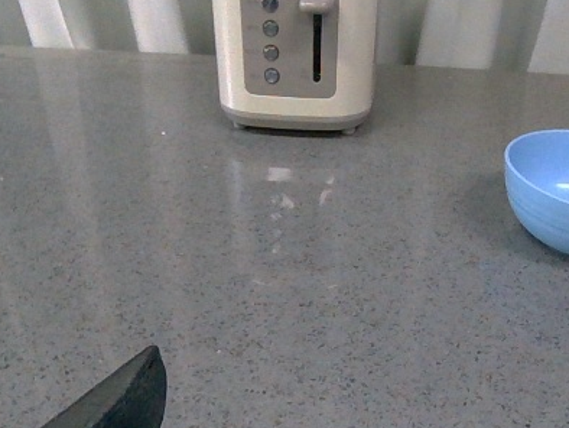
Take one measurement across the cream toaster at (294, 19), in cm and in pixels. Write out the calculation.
Actual size ~ 14.1 cm
Endpoints: (215, 17), (376, 22)
Size in the image = sqrt((376 - 215)**2 + (22 - 17)**2) = 161 px
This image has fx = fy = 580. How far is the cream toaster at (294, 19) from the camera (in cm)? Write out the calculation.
Depth = focal length * actual size / size in the image = 580 * 14.1 / 161 = 50.8 cm
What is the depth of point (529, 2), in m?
0.761
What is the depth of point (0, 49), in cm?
79.2
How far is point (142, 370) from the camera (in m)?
0.090
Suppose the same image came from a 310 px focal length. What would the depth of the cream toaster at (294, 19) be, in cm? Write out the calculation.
Depth = focal length * actual size / size in the image = 310 * 14.1 / 161 = 27.1 cm
